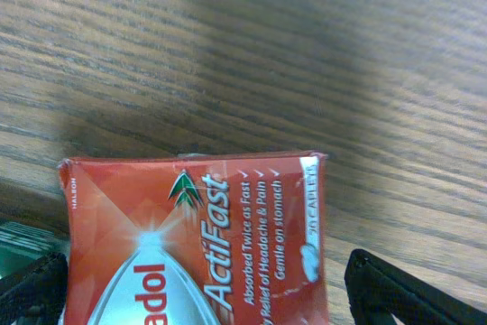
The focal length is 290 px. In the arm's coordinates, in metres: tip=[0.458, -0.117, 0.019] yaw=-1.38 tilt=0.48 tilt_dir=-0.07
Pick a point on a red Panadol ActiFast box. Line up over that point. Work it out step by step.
Red Panadol ActiFast box: pixel (194, 227)
Spot straight below the gripper: (197, 267)
Error right in the picture ≈ -0.002 m
Error up in the picture ≈ 0.015 m
Picture right, in the arm's axes = (cos(yaw), sin(yaw)) = (cos(-1.38), sin(-1.38)) = (0.190, -0.982)
Picture up, in the arm's axes = (-sin(yaw), cos(yaw)) = (0.982, 0.190)
Move = error right · picture right + error up · picture up = -0.002 · (0.190, -0.982) + 0.015 · (0.982, 0.190) = (0.014, 0.005) m
New position = tip + move = (0.458, -0.117) + (0.014, 0.005) = (0.472, -0.112) m
Distance to move = √(0.014² + 0.005²) = 0.015 m
Lined up already (within 0.02 m)? 0.015 < 0.02, so yes
